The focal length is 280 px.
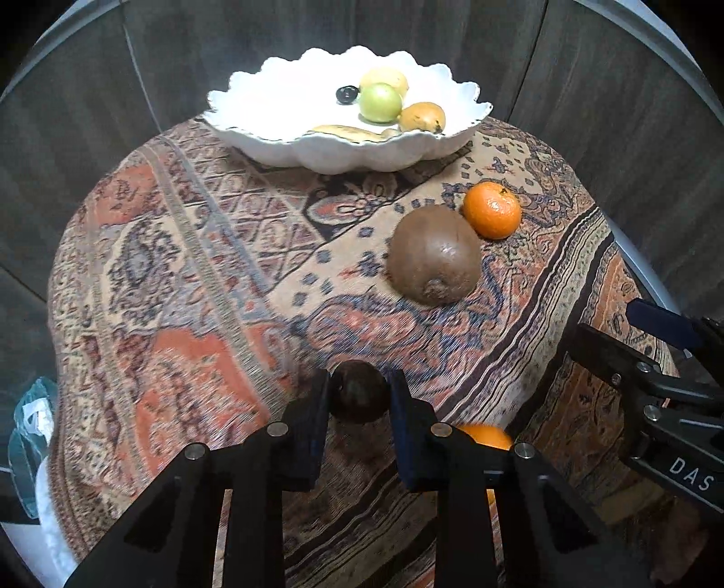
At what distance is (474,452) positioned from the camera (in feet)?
0.21

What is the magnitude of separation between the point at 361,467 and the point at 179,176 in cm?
31.0

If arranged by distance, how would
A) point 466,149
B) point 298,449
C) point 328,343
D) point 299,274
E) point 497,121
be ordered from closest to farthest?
point 298,449 < point 328,343 < point 299,274 < point 466,149 < point 497,121

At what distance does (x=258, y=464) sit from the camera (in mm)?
60

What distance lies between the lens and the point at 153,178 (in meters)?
0.23

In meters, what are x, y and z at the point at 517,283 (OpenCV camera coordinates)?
(0.117, -0.017, 0.181)

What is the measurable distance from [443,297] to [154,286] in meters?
0.20

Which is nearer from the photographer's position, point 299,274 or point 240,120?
point 299,274

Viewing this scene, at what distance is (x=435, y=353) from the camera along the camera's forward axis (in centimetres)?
15.9

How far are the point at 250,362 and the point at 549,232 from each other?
0.27m

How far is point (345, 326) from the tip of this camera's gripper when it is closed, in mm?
42

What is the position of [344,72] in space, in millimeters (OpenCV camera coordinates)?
(-20, -318, 278)

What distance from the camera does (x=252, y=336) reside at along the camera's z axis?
15.9 centimetres

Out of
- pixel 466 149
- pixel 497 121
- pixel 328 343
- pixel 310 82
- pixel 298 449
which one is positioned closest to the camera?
pixel 298 449

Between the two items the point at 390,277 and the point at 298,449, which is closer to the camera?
the point at 298,449

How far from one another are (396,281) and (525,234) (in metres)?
0.14

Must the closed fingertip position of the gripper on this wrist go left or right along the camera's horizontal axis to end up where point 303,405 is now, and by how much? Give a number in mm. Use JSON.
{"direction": "left", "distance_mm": 19}

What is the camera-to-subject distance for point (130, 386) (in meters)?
0.14

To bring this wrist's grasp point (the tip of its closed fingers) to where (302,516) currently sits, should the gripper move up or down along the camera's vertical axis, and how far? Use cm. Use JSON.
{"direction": "down", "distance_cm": 7.6}

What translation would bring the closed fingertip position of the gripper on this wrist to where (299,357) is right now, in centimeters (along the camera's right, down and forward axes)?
(-3.3, -0.6, 2.4)

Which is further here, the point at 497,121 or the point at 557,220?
the point at 497,121

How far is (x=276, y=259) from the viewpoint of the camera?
0.19m

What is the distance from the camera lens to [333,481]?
125 millimetres

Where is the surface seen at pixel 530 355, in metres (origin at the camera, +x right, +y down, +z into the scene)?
(0.115, 0.033, 0.159)

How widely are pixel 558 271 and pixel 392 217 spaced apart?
5.88 inches

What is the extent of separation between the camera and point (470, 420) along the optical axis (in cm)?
14.0

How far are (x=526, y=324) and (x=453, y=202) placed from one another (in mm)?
118
